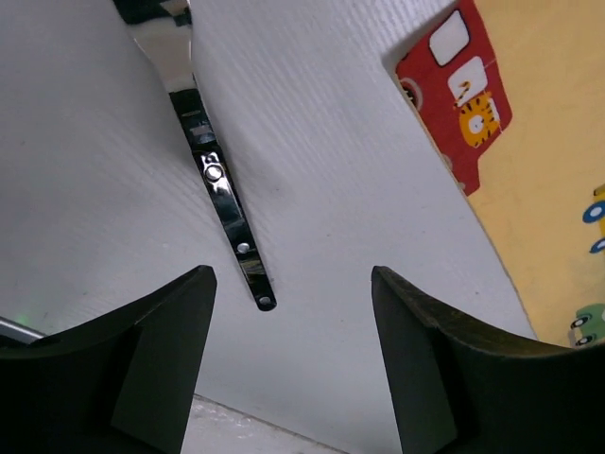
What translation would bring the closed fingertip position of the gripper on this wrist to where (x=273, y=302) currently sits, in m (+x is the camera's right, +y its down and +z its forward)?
(-0.013, 0.026, 0.074)

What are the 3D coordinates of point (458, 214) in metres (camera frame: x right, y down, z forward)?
(0.091, -0.011, 0.220)

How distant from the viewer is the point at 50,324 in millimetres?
206

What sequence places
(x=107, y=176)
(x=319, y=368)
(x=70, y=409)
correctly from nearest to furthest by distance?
(x=70, y=409), (x=107, y=176), (x=319, y=368)

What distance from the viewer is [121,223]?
0.577 ft

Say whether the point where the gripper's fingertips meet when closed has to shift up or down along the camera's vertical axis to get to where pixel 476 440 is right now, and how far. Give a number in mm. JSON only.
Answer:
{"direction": "down", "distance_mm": 21}

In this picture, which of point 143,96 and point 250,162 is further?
point 250,162

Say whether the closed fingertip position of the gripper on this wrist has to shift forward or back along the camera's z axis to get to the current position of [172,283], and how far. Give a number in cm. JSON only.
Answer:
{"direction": "back", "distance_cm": 2.8}

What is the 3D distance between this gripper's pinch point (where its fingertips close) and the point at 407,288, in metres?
0.052

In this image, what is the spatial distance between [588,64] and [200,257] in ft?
0.704

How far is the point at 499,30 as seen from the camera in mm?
155

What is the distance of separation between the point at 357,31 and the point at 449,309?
11.1 centimetres

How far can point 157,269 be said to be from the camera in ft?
0.649

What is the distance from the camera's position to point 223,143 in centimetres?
16.2

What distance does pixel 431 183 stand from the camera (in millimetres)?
201

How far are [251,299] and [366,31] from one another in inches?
6.20

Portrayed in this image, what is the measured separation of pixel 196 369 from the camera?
12.7 cm

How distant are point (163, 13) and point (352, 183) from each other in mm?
109

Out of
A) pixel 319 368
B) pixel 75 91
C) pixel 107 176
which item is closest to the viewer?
pixel 75 91

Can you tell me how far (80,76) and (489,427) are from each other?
16.1 cm

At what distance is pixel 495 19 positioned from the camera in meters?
0.152

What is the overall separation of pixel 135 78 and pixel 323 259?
13.4cm

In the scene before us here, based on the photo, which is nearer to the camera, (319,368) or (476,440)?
(476,440)

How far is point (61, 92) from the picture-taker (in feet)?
0.444

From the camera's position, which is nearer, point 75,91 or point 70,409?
point 70,409

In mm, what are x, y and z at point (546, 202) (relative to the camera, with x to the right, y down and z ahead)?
(152, -19, 230)

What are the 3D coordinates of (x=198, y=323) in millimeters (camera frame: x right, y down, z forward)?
(-37, 31, 128)
